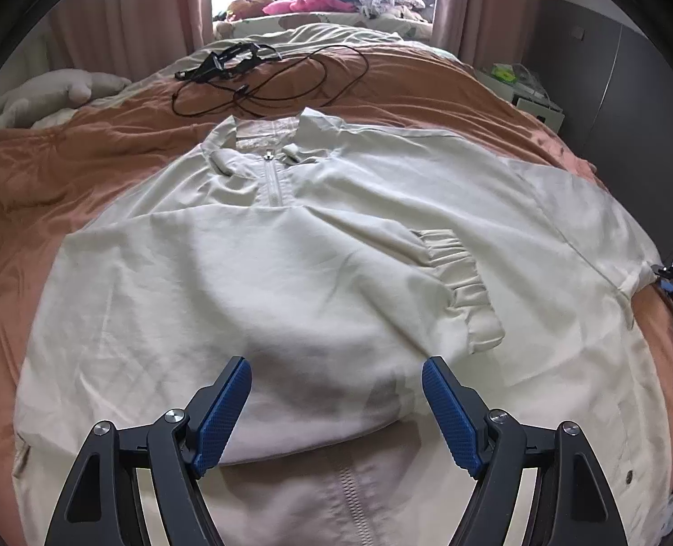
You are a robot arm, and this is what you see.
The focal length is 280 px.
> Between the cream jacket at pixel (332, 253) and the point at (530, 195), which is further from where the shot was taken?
The point at (530, 195)
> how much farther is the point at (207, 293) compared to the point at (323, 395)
5.2 cm
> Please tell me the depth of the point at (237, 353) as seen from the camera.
17.3 cm
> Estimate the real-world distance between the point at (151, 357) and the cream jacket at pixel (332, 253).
16.4 cm
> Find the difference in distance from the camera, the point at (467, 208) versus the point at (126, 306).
7.8 cm
